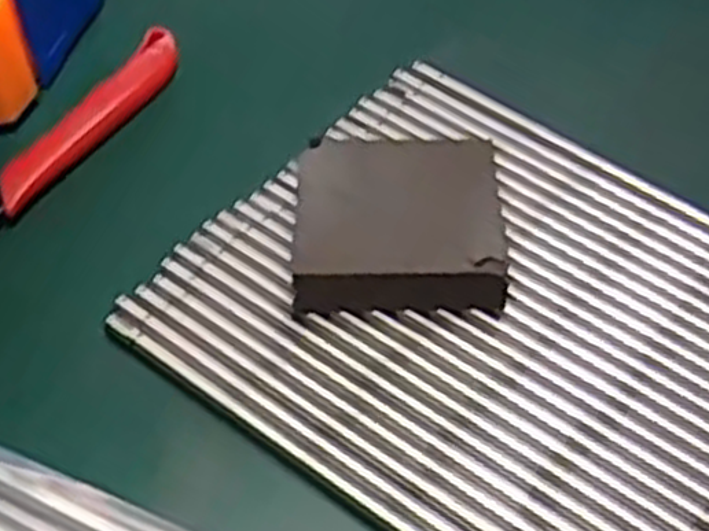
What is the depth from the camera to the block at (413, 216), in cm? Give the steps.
Opposite edges: (292, 232), (506, 232)
Actual size across the line of sight ~ 8.5 cm
Size in the image = 506 - 292 = 214 px
Focal length ~ 1050 px
Depth = focal length * actual size / size in the image = 1050 * 8.5 / 214 = 41.7 cm
